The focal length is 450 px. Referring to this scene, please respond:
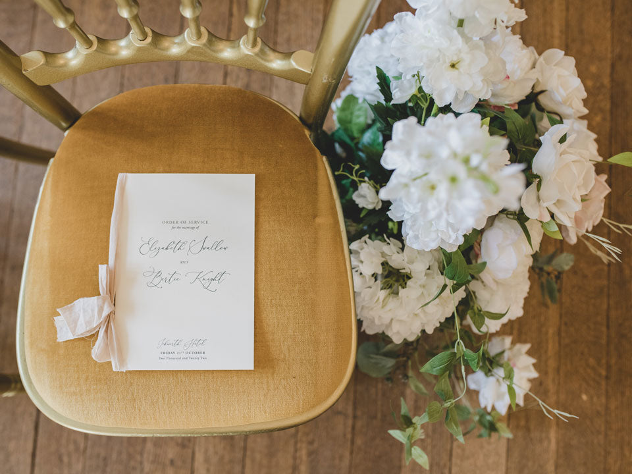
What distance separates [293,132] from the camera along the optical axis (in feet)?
2.13

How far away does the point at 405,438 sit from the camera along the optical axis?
2.51 ft

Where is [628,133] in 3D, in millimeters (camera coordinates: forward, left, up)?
(1142, -791, 263)

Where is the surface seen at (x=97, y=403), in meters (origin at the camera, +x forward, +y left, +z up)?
(0.58, 0.29, -0.22)

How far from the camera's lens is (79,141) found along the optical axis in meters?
0.64

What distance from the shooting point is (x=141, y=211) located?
608 millimetres

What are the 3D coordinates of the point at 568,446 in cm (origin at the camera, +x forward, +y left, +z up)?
(108, -61, -50)

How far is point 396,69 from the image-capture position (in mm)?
680

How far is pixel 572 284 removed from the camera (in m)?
1.11

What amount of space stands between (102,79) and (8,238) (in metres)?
0.44

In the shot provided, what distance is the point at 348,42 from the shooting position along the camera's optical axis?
0.50m

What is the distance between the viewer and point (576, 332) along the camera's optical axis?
110 cm

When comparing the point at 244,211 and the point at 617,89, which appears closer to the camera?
the point at 244,211

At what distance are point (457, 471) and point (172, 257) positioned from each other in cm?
87

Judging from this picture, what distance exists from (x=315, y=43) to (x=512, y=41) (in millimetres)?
579

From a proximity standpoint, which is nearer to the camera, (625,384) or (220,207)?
(220,207)

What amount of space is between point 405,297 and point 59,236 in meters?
0.50

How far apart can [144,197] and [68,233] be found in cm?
11

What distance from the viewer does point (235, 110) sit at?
65 centimetres

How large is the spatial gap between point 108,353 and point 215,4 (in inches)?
34.9

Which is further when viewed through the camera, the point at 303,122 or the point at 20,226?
the point at 20,226
